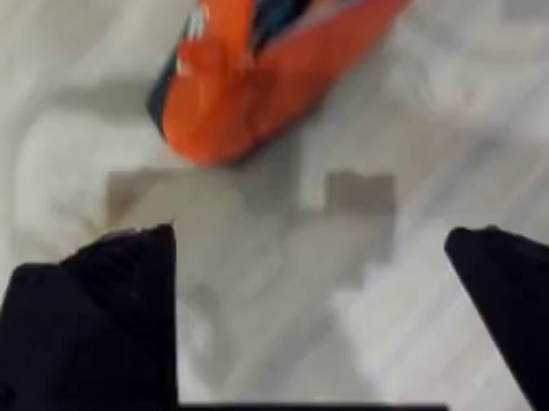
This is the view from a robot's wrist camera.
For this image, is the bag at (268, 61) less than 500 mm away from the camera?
yes
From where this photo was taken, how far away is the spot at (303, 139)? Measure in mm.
403 mm
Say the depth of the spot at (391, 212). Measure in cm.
41.7 cm
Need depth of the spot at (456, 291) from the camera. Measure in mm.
428 mm
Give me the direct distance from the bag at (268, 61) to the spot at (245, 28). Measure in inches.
0.8 in
